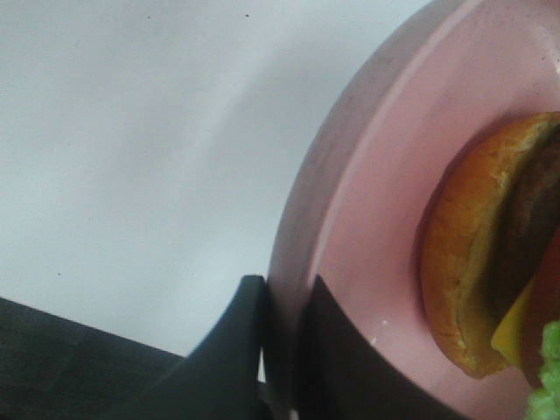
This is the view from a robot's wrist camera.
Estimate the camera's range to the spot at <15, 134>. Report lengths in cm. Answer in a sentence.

From the lens, the spot at <15, 134> is about 23.2 cm away.

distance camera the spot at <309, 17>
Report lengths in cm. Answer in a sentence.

In this image, the depth of the spot at <309, 17> is roughly 31.8 cm.

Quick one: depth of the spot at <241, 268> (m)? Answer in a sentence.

Measured from the camera, the spot at <241, 268> is 0.333 m away.

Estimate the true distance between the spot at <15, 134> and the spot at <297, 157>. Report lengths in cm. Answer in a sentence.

The real-world distance between the spot at <15, 134> and the spot at <297, 157> is approximately 18.7 cm.

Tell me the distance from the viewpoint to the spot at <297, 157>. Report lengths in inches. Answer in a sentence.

The spot at <297, 157> has a depth from the camera of 13.4 in.

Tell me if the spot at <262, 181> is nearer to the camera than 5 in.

No

